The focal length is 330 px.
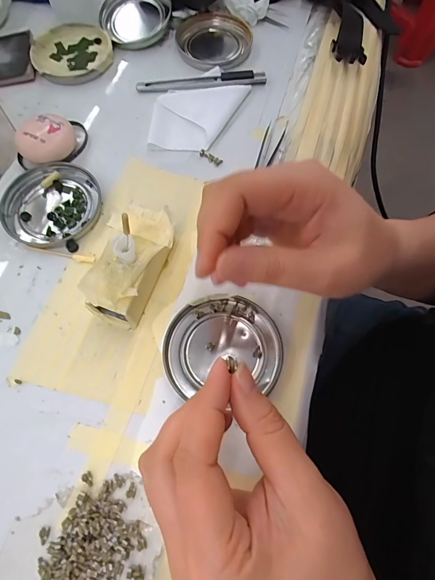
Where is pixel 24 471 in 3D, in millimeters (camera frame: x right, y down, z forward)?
(-122, 114, 208)

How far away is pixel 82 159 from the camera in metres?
0.29

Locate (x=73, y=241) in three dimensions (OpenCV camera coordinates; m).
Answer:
(-0.114, -0.039, 0.261)

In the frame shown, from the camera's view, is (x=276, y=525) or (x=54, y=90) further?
(x=54, y=90)

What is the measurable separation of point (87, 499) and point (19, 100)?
0.35m

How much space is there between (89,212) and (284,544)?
25.5 cm

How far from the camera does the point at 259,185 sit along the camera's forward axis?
0.15 m

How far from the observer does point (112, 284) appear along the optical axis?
0.22 metres

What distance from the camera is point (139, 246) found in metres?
0.23

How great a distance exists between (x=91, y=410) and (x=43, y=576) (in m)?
0.09

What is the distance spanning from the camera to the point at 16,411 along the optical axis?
0.22 meters

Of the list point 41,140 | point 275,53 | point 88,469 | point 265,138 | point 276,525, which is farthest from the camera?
point 275,53

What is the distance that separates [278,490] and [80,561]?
0.435 feet

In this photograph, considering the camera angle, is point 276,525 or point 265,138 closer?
point 276,525

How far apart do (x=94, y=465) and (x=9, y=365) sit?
9.1 cm

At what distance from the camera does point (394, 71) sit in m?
1.52

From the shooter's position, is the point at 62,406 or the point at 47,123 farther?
the point at 47,123

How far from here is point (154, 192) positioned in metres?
0.28

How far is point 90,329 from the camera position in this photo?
0.24m

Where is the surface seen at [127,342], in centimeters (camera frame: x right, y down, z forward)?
(-6.5, 3.7, 23.6)

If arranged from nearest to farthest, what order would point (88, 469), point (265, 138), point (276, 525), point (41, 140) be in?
point (276, 525), point (88, 469), point (41, 140), point (265, 138)

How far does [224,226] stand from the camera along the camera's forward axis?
0.15 m

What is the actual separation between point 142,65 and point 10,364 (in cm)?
30.9
